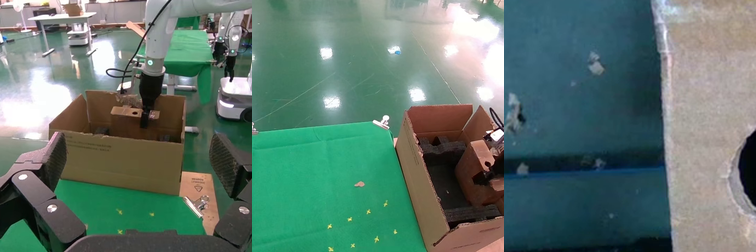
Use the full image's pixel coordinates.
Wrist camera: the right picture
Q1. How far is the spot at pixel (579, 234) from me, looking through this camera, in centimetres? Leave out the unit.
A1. 26.2

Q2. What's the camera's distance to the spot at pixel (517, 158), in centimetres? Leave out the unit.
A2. 26.3

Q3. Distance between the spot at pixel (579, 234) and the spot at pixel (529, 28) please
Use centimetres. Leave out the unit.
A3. 9.5

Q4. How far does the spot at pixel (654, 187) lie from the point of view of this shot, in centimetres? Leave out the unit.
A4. 25.3

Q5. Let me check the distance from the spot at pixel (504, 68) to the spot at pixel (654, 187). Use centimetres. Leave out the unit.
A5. 8.2

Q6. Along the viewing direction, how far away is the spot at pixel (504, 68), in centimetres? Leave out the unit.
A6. 25.4

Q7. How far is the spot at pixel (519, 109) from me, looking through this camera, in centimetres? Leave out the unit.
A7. 25.8

